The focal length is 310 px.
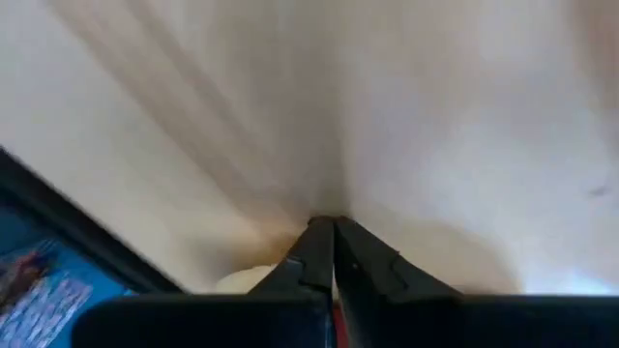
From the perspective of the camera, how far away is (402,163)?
8.1 cm

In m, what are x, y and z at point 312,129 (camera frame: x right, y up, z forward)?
(0.001, 0.011, 0.080)

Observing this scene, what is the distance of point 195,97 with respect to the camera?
8.0 cm

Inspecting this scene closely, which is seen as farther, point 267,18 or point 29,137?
point 29,137

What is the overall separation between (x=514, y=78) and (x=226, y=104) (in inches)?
2.57

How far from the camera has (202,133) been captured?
0.285 ft

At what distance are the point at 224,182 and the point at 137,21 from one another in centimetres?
4.7

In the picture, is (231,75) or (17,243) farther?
(17,243)

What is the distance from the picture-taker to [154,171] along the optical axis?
99 mm

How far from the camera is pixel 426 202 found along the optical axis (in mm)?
88

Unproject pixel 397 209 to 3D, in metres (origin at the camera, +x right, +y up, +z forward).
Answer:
(0.025, -0.011, 0.091)

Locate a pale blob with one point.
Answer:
(242, 281)

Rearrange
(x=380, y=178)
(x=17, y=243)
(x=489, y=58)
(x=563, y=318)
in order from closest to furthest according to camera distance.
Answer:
1. (x=563, y=318)
2. (x=489, y=58)
3. (x=380, y=178)
4. (x=17, y=243)

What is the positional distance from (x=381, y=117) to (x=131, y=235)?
0.11m

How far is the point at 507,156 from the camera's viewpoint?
7.5 centimetres

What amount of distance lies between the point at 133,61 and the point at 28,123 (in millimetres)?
49

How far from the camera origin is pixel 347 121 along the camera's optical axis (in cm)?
7.7

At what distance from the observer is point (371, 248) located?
7.6 cm
